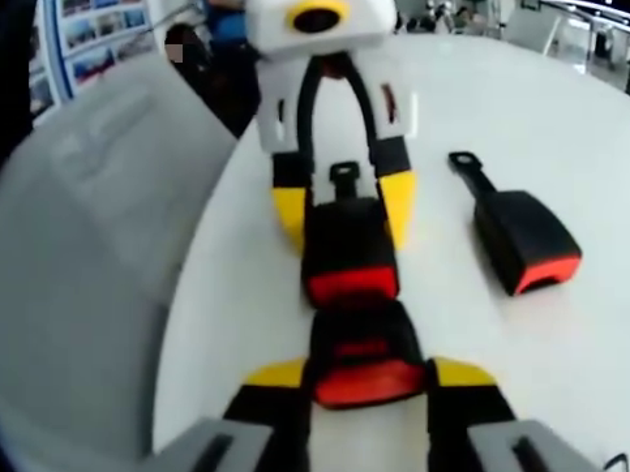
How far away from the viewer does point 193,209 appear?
27.9 cm

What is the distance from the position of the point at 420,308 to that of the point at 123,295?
0.215 m

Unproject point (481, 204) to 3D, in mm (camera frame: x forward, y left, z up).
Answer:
(153, -106, 21)

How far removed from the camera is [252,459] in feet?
0.155

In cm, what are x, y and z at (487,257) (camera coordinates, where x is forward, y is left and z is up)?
(14.9, -10.8, -1.3)

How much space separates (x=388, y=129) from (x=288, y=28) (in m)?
0.083

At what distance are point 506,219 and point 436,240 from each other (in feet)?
0.164

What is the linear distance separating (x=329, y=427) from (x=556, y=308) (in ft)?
0.467

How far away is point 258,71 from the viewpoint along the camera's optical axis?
0.484 ft

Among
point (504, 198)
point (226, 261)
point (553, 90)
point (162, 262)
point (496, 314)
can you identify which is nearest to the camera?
point (496, 314)

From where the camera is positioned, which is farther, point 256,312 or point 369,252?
point 256,312

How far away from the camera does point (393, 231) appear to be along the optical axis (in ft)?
0.540

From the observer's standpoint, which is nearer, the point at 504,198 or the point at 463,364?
the point at 463,364

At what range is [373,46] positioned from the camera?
0.130 meters

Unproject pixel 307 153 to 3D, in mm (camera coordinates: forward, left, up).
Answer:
(167, 6, 52)

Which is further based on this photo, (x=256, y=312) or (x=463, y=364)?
(x=256, y=312)

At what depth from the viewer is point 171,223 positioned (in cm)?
24.7

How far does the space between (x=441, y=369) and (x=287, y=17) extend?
6.62 inches

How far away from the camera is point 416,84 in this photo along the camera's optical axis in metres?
0.417

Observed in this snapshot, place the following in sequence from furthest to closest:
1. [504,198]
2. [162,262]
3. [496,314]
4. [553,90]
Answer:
[553,90]
[162,262]
[504,198]
[496,314]

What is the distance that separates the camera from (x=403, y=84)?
14.0cm

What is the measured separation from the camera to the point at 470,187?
195mm

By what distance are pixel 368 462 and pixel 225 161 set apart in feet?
1.156
